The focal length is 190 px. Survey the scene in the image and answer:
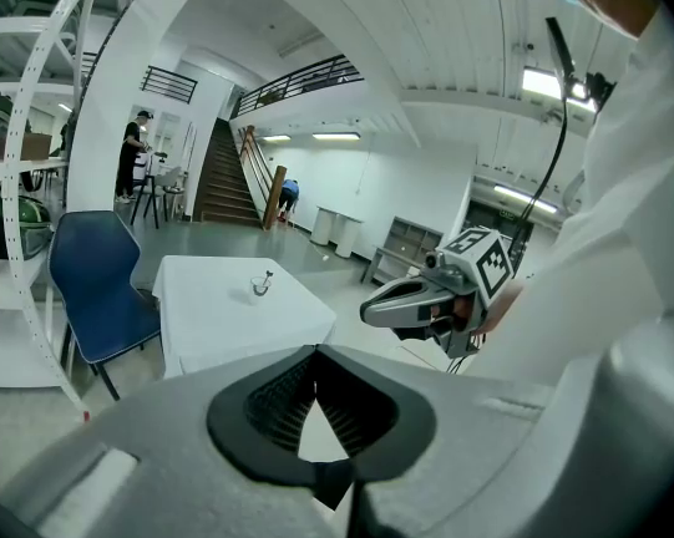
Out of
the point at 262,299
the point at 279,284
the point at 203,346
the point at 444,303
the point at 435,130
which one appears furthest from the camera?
the point at 435,130

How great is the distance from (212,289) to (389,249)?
313.1 centimetres

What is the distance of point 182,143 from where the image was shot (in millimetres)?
2847

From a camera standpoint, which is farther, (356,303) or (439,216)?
(439,216)

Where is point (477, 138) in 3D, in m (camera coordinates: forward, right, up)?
(2.242, 2.305, 2.006)

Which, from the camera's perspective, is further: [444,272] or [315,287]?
[315,287]

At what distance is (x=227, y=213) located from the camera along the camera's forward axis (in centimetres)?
303.4

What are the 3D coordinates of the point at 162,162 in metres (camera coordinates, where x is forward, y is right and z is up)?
(3.313, -4.624, 2.802)

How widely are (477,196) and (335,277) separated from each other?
4632 millimetres

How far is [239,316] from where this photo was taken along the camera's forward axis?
1.924ft

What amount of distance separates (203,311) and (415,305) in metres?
0.62

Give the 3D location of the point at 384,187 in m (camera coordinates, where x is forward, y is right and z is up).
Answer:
(3.400, 0.936, 1.563)

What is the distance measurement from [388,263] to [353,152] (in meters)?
2.52

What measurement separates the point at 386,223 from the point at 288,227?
231.4cm

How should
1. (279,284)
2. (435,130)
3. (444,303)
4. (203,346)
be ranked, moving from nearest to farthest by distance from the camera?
(444,303), (203,346), (279,284), (435,130)

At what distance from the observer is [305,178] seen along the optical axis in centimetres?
440.0

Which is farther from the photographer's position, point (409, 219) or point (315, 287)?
point (409, 219)

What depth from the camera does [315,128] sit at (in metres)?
3.87

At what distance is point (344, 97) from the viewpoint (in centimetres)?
233.9

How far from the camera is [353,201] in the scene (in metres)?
3.77

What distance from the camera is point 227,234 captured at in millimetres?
2442

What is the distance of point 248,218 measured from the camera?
3337 mm

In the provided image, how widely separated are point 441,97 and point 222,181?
4.06 m
